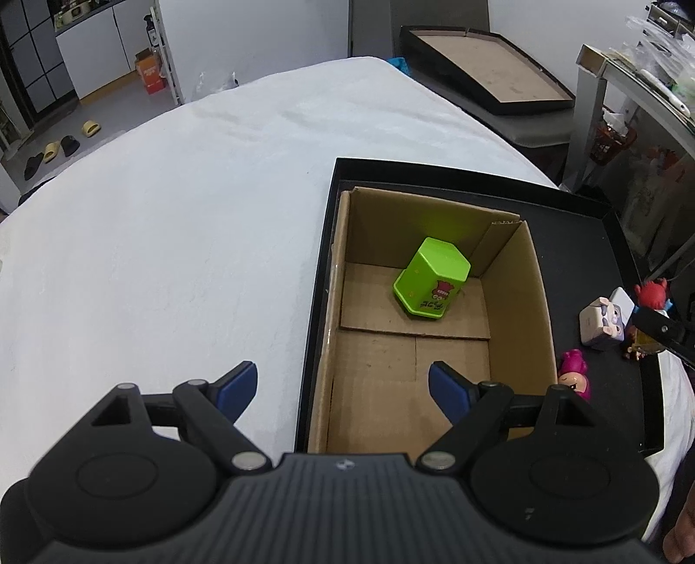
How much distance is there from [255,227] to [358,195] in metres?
0.164

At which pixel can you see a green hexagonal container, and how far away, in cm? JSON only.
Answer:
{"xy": [432, 279], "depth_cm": 25.4}

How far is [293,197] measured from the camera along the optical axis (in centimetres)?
38.7

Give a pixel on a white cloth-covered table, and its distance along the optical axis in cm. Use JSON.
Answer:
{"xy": [174, 225], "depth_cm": 36.5}

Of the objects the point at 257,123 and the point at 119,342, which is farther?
the point at 257,123

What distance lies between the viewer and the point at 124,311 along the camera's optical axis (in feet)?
0.995

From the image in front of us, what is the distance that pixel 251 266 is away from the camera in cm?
33.4

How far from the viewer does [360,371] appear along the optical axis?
0.271 metres

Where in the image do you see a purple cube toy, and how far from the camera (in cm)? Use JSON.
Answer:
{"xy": [601, 322], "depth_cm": 26.2}

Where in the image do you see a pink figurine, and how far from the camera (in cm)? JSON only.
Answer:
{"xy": [574, 378], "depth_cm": 24.3}

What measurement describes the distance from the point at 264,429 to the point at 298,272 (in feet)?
0.520

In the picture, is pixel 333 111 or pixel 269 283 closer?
pixel 269 283

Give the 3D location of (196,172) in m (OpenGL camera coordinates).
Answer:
(-0.215, 0.171, -0.418)

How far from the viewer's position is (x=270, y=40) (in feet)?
3.895

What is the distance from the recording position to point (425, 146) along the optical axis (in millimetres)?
446

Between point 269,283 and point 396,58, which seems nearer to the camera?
point 269,283

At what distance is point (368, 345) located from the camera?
0.929ft

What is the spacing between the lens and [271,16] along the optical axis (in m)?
1.081

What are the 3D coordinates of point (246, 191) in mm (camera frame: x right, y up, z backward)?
(-125, 126, -393)

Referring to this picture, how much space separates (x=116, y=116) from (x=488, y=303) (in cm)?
218.8

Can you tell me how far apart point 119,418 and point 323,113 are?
0.535 metres

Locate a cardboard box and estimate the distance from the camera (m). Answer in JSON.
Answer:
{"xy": [517, 294], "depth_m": 0.242}
